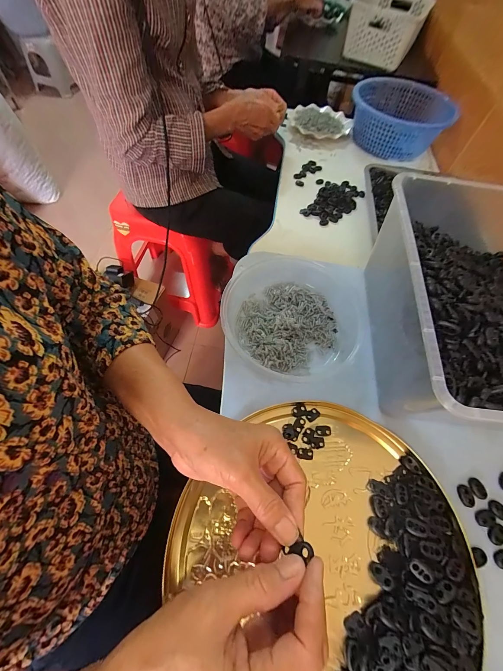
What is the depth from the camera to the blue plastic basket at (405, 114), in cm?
78.5
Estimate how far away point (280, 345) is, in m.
0.358
